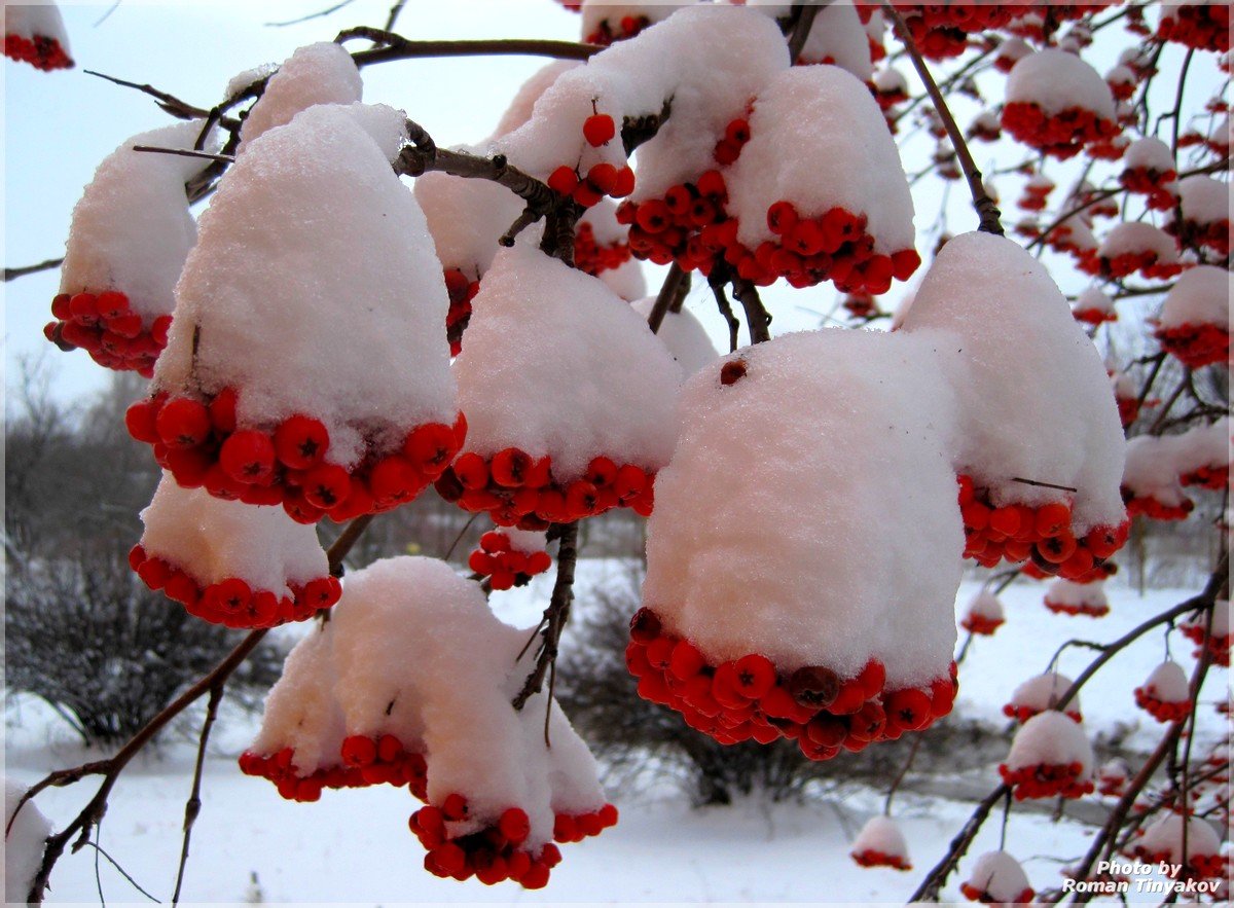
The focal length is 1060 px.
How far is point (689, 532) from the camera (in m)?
0.389
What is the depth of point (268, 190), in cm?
32.5
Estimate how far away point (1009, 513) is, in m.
0.415
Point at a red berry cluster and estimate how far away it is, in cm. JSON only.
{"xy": [285, 458], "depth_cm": 30.7}
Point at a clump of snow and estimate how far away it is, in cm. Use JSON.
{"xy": [315, 290], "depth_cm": 31.8}
